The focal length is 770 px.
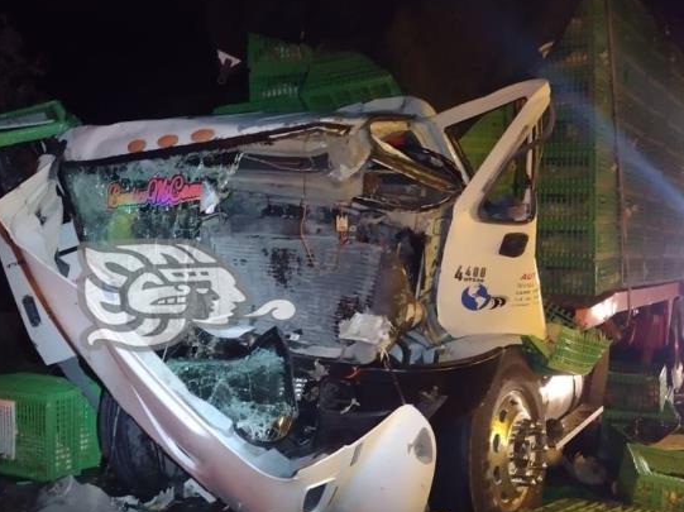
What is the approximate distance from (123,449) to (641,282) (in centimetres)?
477

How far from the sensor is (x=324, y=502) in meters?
3.79

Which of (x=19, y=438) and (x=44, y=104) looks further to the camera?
(x=19, y=438)

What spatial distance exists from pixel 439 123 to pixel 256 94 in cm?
213

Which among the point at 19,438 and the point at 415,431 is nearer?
the point at 415,431

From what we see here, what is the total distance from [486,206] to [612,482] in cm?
283

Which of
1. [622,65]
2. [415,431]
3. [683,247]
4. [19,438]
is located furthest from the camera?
[683,247]

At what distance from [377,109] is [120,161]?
1.41m

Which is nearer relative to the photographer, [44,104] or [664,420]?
[44,104]

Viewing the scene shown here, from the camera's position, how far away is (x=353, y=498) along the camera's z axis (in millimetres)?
3934

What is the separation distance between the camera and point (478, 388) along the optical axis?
4424 millimetres

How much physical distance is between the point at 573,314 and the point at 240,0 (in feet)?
11.4

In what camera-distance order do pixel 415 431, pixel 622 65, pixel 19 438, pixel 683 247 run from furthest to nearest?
pixel 683 247, pixel 622 65, pixel 19 438, pixel 415 431

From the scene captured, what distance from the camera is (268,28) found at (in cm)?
579

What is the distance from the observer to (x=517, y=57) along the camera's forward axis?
570cm

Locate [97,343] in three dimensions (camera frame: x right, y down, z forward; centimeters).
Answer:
(-118, 42, 365)

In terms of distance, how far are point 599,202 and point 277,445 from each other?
3291 mm

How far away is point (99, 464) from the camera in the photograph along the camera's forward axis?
17.6 ft

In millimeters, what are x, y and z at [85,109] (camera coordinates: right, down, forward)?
(-5549, -3172, 16238)

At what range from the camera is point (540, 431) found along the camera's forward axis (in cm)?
494

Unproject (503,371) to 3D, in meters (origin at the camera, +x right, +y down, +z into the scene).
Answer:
(0.95, 0.68, 4.61)

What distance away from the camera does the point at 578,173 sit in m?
5.82

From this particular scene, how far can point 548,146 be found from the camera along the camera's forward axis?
5.92m
